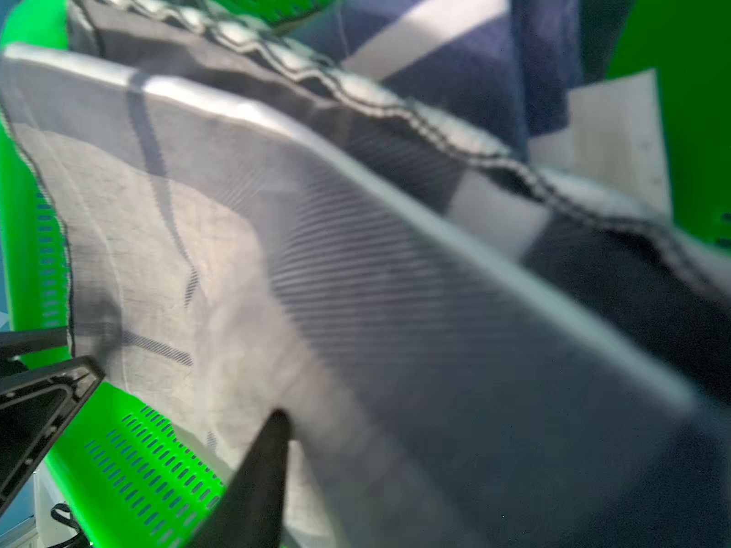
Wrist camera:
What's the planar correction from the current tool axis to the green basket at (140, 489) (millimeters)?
124 mm left; 131 mm down
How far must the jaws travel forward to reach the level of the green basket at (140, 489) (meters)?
approximately 0.058 m
